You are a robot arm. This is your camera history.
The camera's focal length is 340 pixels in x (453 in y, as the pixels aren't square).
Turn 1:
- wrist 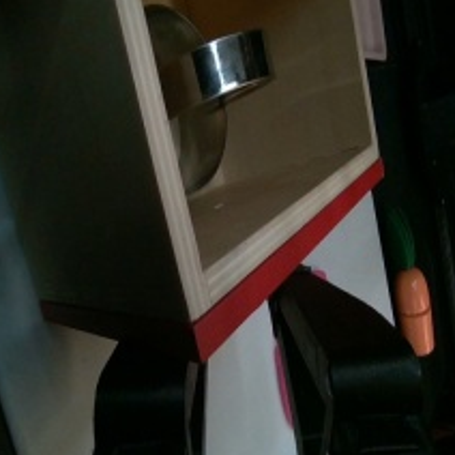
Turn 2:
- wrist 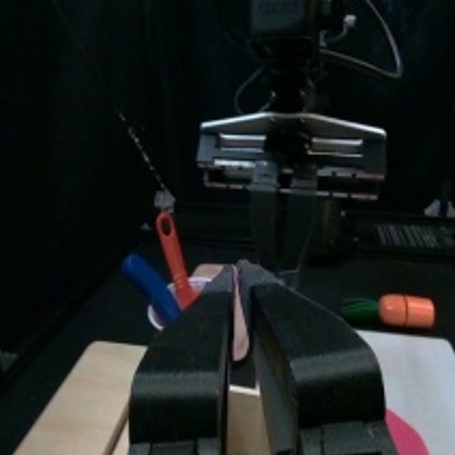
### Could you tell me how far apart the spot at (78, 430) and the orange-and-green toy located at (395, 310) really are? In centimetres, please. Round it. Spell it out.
Forty-eight centimetres

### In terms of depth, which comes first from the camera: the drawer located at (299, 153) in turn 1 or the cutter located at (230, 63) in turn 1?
The cutter

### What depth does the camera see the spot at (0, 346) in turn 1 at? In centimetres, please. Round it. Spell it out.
Fourteen centimetres

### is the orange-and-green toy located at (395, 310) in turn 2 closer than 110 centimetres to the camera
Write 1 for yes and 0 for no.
1

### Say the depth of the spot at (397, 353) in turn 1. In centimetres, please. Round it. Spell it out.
Seven centimetres

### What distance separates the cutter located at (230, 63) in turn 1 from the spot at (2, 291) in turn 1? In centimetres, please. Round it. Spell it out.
Twelve centimetres

